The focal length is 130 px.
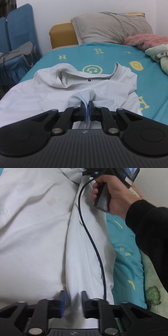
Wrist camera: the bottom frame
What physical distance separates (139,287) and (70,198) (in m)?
0.364

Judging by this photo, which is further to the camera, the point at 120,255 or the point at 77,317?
the point at 120,255

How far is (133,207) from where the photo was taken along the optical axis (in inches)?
9.34

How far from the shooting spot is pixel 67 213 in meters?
0.264

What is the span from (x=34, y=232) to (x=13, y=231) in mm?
34

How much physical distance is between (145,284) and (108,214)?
303mm

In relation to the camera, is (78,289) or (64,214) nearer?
(78,289)

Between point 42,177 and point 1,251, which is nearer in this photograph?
point 1,251

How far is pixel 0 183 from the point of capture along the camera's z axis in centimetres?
18.2

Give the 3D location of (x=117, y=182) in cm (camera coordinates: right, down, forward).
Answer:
(8.0, -16.3, 26.3)

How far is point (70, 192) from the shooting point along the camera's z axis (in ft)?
1.087

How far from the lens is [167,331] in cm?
4.9

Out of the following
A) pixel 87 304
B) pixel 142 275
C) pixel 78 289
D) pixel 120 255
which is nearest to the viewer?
pixel 87 304

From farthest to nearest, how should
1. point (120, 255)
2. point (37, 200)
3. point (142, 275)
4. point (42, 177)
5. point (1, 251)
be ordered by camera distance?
point (142, 275), point (120, 255), point (42, 177), point (37, 200), point (1, 251)

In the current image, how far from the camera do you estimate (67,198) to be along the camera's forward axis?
30.6 cm

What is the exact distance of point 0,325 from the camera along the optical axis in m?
0.051

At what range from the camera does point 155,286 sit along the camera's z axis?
404 mm

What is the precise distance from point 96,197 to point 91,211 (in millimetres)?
40

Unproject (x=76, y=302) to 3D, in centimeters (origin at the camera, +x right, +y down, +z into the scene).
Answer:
(-0.9, 6.6, 16.0)

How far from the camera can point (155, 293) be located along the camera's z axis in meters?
0.390

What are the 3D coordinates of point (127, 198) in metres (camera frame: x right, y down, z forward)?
(0.095, -0.117, 0.253)

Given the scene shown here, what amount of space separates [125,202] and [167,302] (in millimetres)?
356
